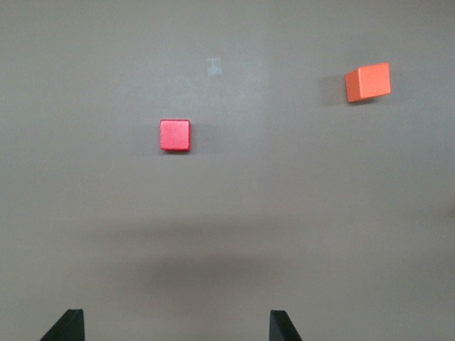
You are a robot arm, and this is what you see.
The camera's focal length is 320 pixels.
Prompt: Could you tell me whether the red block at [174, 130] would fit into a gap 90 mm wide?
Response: yes

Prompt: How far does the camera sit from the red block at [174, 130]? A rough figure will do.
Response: approx. 513 mm

